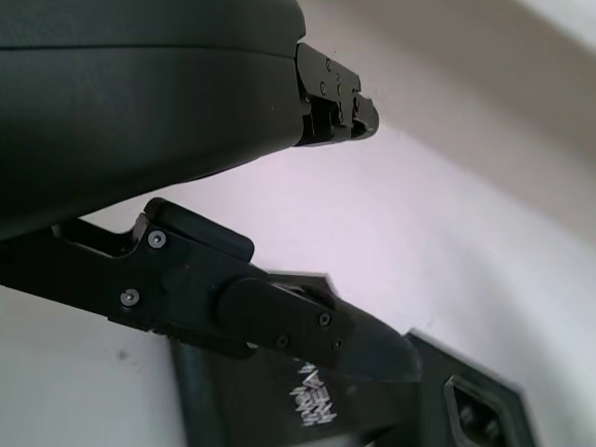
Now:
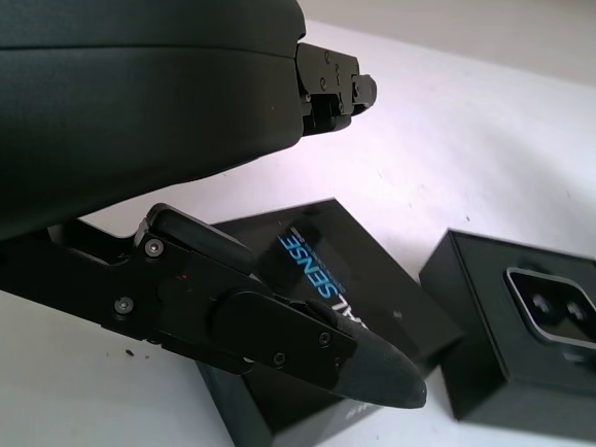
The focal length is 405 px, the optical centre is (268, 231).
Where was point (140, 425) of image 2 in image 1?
[99, 416]
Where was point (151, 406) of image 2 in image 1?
[113, 402]
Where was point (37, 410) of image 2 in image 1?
[17, 375]
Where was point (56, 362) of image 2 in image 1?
[44, 338]
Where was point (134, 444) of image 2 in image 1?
[90, 430]
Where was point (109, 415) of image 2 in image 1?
[76, 399]
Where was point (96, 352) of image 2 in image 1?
[80, 341]
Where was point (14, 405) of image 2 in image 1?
[0, 364]
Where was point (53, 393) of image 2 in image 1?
[34, 365]
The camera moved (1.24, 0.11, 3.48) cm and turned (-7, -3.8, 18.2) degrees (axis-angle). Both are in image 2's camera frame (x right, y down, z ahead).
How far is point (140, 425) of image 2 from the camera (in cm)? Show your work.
Match in image 1: (99, 416)
Lens distortion: small
Corrected for the turn = (99, 416) rotated by (7, 3.8, -18.2) degrees = (191, 392)
Shift in x = 191 − 140 = 51 px
Pixels from centre = 191 − 268 = -77 px
Depth = (focal length × move right − pixels from centre × move ahead) ÷ shift = (405 × 1.24 − (-77) × 3.48) ÷ 51 = (502.2 − (-267.96)) ÷ 51 = 770.16 ÷ 51 = 15.1 cm
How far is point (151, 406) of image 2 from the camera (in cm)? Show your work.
Match in image 1: (113, 402)
Lens distortion: small
Corrected for the turn = (113, 402) rotated by (7, 3.8, -18.2) degrees = (198, 377)
Shift in x = 198 − 151 = 47 px
Pixels from centre = 198 − 268 = -70 px
Depth = (focal length × move right − pixels from centre × move ahead) ÷ shift = (405 × 1.24 − (-70) × 3.48) ÷ 47 = (502.2 − (-243.6)) ÷ 47 = 745.8 ÷ 47 = 15.9 cm
